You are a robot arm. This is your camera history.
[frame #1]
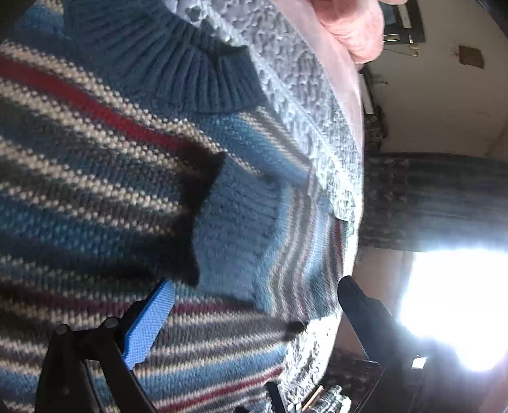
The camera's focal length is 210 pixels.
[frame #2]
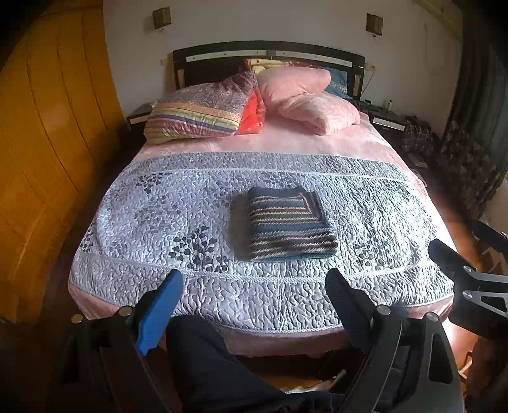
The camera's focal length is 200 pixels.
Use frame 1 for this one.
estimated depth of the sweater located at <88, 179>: 3.1 inches.
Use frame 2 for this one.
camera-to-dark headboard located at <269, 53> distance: 53.7 inches.
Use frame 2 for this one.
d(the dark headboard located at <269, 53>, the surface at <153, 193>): 65.2 inches.
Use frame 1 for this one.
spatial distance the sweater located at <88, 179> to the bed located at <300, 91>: 11.3 inches.
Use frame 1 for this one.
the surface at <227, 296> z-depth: 6.2 inches.
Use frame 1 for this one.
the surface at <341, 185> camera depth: 17.1 inches.
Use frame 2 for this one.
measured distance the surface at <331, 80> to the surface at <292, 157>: 49.2 inches.
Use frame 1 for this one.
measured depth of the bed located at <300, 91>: 10.5 inches.
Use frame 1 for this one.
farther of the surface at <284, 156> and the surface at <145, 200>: The surface at <284, 156>.
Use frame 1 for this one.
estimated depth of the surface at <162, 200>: 4.6 inches.
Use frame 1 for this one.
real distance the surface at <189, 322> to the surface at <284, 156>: 7.6 inches.
